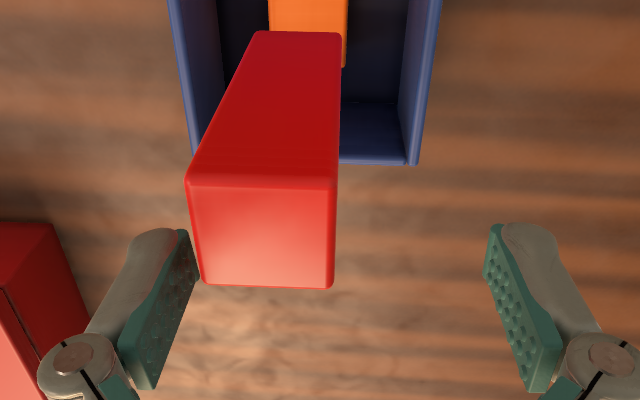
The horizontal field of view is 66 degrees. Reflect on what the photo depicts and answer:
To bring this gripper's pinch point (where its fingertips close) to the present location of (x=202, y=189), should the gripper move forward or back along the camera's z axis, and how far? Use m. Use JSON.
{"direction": "back", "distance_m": 0.032}

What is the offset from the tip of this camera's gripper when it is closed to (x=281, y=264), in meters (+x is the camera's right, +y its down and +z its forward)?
(-0.012, 0.001, -0.022)

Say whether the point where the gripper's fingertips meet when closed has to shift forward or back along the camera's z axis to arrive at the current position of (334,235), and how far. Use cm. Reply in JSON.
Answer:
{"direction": "back", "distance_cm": 2.6}

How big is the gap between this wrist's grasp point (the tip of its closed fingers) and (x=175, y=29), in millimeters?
108

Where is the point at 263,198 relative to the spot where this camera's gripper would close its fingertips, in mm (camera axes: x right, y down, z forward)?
(-14, -12, -31)

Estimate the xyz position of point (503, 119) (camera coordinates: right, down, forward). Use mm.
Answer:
(96, -42, 258)

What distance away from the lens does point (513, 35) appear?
0.764ft

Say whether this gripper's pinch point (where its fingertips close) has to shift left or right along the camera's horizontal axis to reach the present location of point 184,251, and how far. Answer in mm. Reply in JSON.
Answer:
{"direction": "left", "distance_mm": 35}

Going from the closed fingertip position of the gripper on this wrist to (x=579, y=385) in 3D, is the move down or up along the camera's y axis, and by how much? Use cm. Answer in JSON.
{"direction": "down", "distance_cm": 1.9}

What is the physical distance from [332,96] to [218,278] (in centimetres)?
4.9

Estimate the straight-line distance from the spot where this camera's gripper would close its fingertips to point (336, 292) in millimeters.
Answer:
227

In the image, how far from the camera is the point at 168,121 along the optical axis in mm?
268

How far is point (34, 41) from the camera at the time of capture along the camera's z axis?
24.5 cm

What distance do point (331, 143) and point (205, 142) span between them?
0.025 metres

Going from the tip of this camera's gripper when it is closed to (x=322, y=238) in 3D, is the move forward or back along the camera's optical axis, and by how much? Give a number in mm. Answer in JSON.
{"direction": "back", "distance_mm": 26}

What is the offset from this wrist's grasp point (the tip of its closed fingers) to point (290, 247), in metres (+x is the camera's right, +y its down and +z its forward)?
(-0.010, -0.003, -0.025)

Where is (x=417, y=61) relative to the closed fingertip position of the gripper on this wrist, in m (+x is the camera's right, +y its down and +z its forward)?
(0.033, -0.064, 0.067)

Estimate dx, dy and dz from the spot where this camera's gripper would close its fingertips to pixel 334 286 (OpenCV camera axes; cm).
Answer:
(0.6, 4.8, 21.7)

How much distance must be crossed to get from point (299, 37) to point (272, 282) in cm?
8.2

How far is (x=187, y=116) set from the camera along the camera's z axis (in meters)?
0.197
